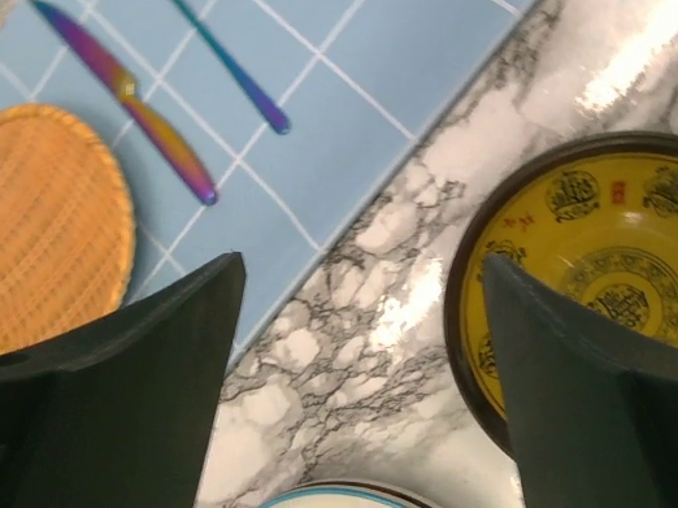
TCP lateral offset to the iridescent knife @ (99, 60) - Left: 190 mm.
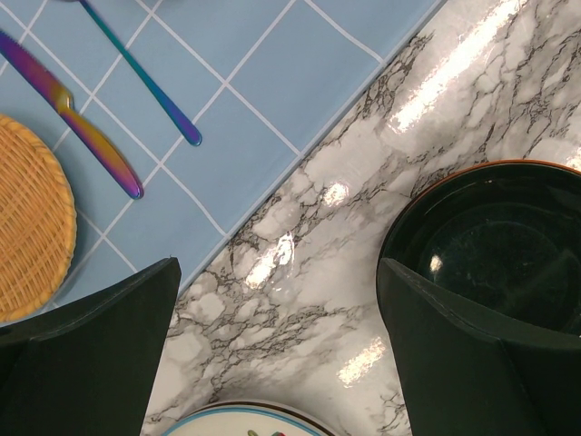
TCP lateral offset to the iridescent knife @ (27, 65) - Left: 217 mm.
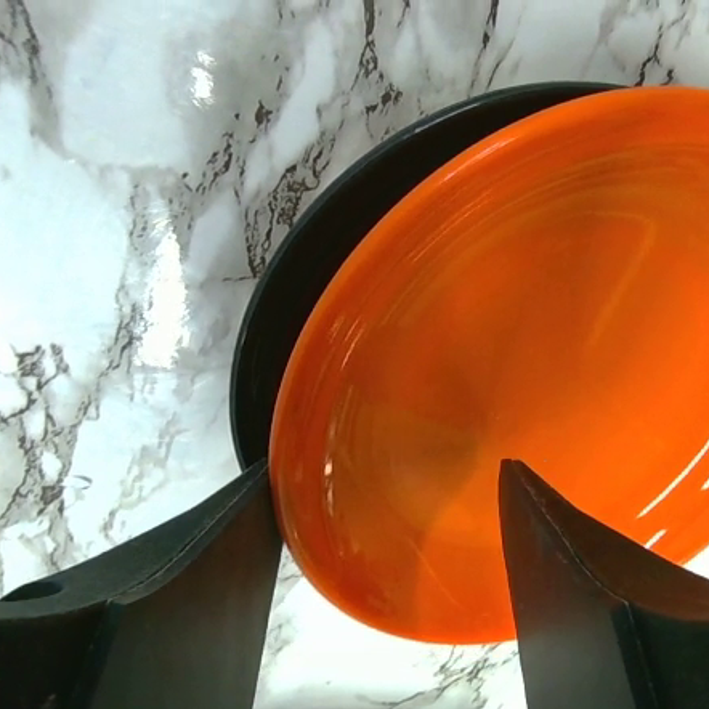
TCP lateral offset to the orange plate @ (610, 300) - Right: 55 mm.
